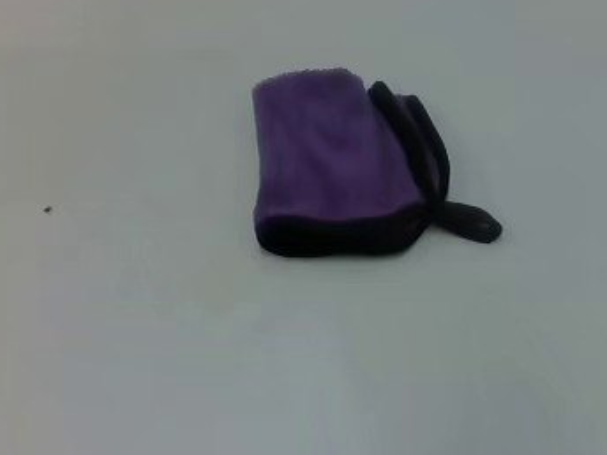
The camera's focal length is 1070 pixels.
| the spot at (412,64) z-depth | 65cm |
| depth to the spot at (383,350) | 54cm |
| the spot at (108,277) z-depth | 58cm |
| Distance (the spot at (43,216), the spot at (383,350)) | 20cm |
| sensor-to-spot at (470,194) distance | 59cm |
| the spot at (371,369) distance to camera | 53cm |
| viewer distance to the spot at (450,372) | 53cm |
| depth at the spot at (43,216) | 60cm |
